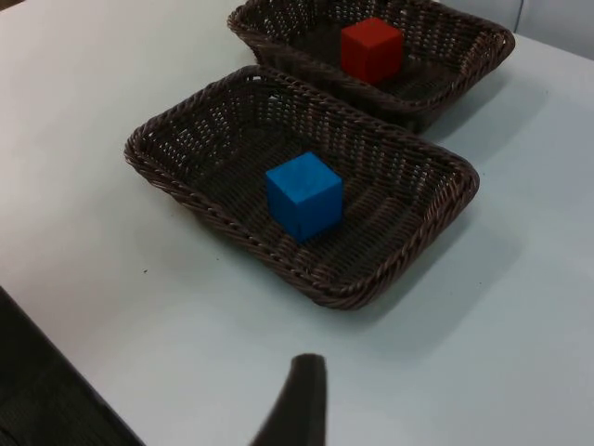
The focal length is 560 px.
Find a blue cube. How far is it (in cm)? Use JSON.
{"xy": [304, 196], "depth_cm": 47.2}
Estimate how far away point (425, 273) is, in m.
0.492
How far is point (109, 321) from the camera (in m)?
0.475
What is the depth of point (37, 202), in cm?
57.5
